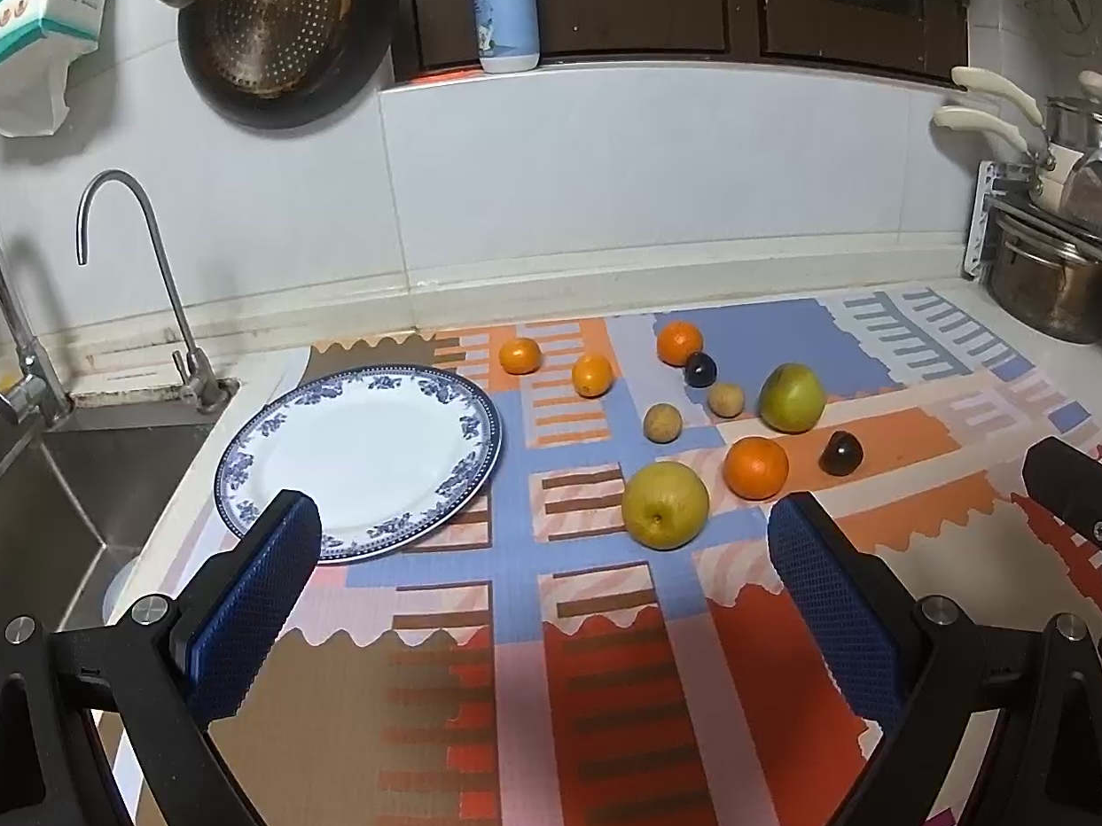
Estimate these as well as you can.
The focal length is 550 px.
Which half of the picture (left or right) would you mask so that the dark plum disappears?
Options: left | right
Answer:
right
If the dark plum and the yellow apple at pixel [663, 505] got mixed up and traded places, where would the yellow apple at pixel [663, 505] sit relative to the dark plum afterward, right or left?
Options: right | left
Answer:
right
Which way should the green apple at pixel [793, 397] be pushed to move it toward the nearest side edge of the photo, left or right?
Options: right | left
Answer:
right
